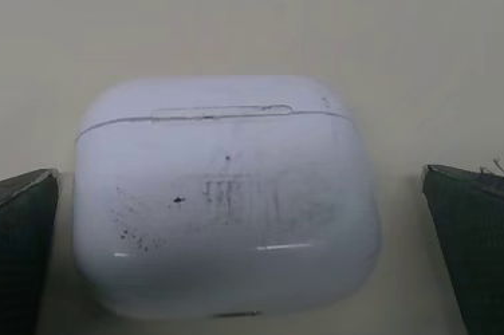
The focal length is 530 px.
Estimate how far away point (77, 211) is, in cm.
8.5
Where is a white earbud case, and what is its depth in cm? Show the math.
Location: (223, 193)
Edge pixels: (74, 201), (374, 192)
Apparent span = sqrt((374 - 74)**2 + (201 - 192)**2) = 300 px
Real span ~ 5.0 cm
Distance from the camera = focal length * real span / apparent span = 530 * 5.0 / 300 = 8.8 cm
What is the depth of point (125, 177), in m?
0.08
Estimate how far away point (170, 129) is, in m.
0.09
